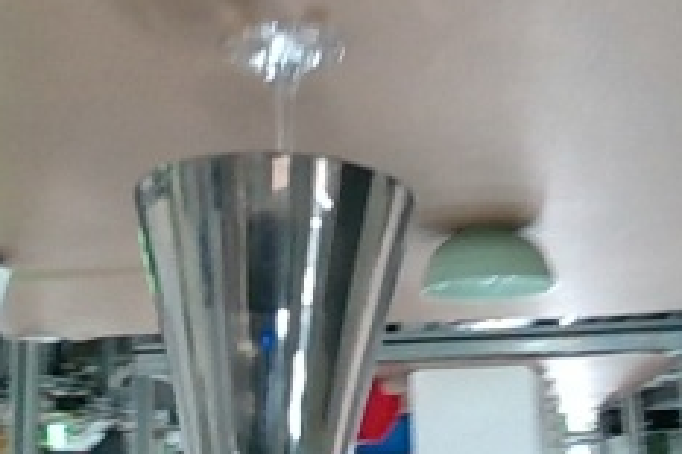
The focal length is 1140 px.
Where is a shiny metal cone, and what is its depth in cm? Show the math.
Location: (276, 247)
Edge pixels: (161, 327), (371, 369)
Apparent size = sqrt((371 - 161)^2 + (369 - 327)^2) = 214 px
True size: about 2.7 cm
Depth = focal length * true size / apparent size = 1140 * 2.7 / 214 = 14.4 cm
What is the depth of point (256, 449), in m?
0.139
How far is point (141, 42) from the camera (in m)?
0.616
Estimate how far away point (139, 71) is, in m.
0.657
